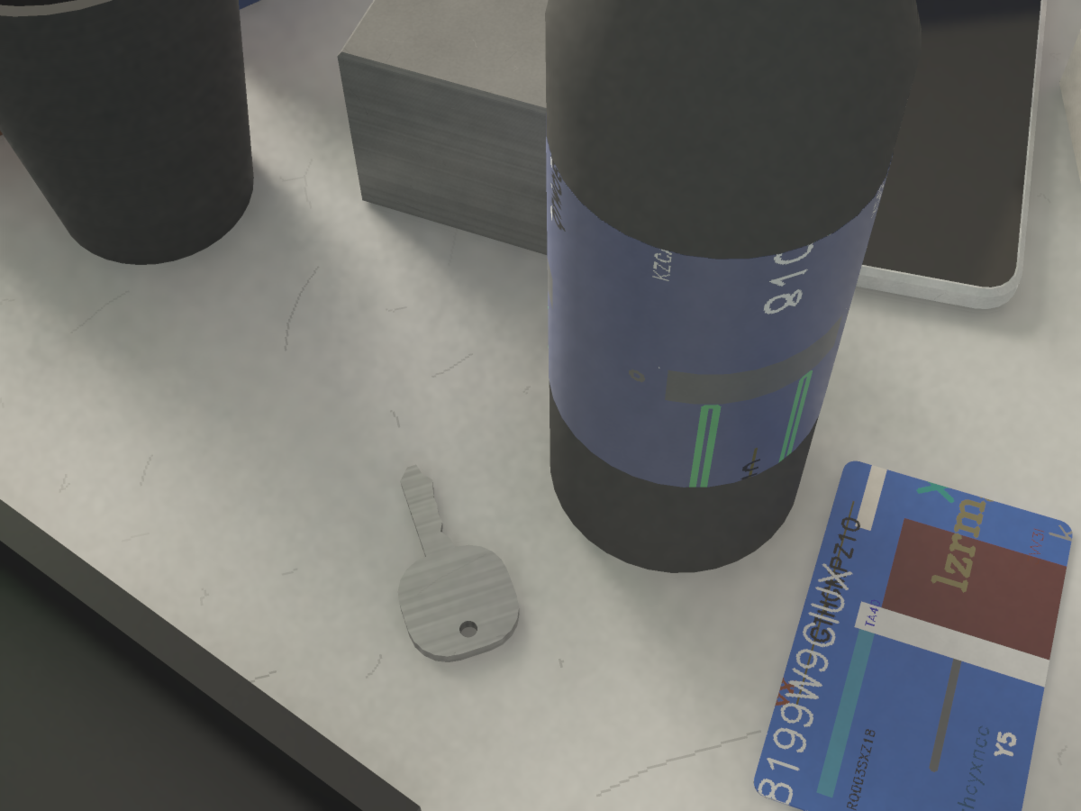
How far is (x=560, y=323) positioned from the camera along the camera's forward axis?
0.280 metres

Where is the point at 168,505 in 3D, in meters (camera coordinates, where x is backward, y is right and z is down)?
(-0.343, -0.088, 0.024)

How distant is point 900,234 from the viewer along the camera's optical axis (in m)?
0.374

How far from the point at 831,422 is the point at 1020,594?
0.196 feet

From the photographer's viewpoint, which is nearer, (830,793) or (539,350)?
(830,793)

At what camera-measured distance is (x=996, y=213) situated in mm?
378

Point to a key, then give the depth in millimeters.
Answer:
[452,587], 327 millimeters

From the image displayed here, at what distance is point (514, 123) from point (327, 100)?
0.091 m

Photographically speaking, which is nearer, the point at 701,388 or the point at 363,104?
the point at 701,388

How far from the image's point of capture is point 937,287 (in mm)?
366

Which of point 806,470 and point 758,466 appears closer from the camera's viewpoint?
point 758,466

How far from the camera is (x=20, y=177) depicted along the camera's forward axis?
1.308 feet

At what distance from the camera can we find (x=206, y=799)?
30.1 cm

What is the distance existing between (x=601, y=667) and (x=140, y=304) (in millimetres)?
154

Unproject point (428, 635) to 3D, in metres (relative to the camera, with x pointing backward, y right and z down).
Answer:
(-0.320, -0.025, 0.051)

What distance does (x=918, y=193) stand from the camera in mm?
381

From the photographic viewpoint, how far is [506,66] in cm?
34.4

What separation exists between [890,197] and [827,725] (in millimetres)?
145
